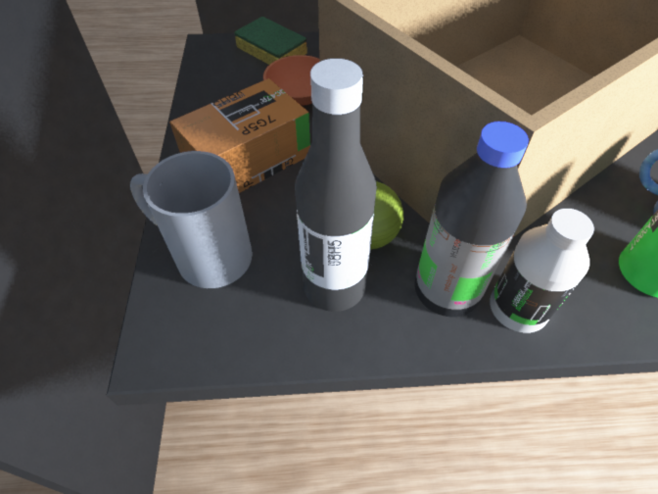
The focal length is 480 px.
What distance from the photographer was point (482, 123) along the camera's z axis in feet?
1.226

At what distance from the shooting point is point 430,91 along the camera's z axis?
0.404 m

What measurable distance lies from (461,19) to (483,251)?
1.283ft

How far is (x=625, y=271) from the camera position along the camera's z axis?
1.496ft

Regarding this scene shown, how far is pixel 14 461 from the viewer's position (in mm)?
530

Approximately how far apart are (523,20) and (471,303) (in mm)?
500

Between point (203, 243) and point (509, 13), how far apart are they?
0.551 metres

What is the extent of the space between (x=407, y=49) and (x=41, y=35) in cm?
49.6

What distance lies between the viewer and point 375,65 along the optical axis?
447mm

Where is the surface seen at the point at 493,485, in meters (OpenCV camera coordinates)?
(0.327, 0.474, 0.938)

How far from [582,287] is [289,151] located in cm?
33.6

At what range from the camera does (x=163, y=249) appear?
48.8 centimetres

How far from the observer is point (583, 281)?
18.19 inches

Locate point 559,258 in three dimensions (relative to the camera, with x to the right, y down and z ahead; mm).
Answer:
(174, 8, 354)

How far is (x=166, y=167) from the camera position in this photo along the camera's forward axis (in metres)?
0.414

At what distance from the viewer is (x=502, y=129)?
0.311 m

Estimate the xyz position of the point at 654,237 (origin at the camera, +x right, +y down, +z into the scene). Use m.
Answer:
(0.289, -0.008, 0.413)
